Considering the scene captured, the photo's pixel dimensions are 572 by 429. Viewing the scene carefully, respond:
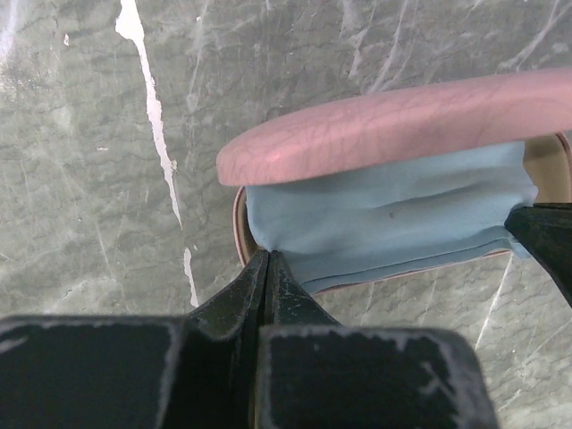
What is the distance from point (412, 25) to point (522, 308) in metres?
0.166

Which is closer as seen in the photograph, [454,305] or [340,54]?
[340,54]

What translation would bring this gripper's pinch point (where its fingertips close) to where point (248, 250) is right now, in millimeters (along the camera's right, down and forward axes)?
(-17, -4, 4)

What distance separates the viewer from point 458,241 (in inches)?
6.38

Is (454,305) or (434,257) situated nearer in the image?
(434,257)

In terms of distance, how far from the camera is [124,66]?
5.75 inches

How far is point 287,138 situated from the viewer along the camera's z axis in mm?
100

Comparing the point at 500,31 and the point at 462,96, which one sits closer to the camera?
the point at 462,96

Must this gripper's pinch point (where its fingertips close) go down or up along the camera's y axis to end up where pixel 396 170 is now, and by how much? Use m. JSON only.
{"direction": "up", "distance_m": 0.039}

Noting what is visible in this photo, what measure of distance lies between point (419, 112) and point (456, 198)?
0.080 metres

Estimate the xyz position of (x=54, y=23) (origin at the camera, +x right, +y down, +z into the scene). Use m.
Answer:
(-0.093, -0.078, 0.139)

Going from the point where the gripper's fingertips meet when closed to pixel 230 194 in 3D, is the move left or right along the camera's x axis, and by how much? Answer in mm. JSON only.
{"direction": "left", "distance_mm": 27}

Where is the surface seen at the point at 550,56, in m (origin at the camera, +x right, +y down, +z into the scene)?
(0.133, -0.080, 0.174)

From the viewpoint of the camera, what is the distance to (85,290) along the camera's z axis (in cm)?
16.1

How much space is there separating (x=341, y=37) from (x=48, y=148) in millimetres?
137

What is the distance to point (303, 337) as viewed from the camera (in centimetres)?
3.3

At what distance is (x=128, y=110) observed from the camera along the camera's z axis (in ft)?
0.491

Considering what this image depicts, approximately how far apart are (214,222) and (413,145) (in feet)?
0.331

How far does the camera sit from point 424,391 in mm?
30

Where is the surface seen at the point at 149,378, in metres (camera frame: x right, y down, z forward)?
(-0.012, 0.014, 0.030)

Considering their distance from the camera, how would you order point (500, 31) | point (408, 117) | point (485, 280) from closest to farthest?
point (408, 117), point (500, 31), point (485, 280)

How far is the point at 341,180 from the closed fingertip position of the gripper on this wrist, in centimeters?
4.2

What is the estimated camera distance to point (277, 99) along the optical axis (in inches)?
6.22

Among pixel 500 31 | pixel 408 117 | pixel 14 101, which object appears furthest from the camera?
pixel 500 31

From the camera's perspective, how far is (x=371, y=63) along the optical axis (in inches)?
6.34

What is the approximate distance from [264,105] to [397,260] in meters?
0.092

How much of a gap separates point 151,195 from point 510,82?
0.140 m
